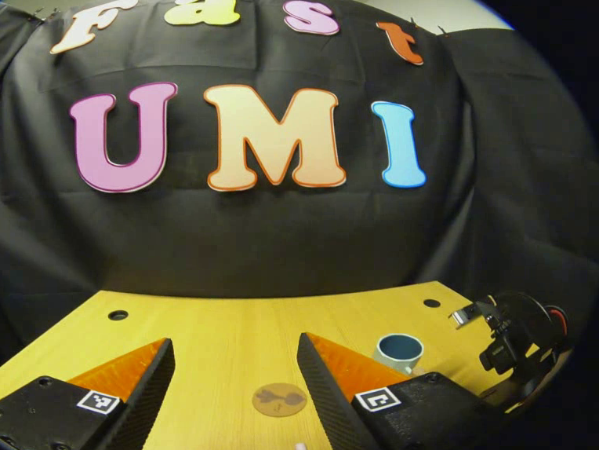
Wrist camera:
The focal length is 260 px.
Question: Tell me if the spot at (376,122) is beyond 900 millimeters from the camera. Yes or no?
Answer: No

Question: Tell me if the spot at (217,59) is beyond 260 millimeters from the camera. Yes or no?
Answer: Yes

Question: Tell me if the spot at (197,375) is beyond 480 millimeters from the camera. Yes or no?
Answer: No

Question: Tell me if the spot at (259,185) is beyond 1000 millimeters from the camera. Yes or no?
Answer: No

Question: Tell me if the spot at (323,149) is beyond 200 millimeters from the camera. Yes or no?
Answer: Yes

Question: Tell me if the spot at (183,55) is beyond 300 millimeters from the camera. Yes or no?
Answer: Yes

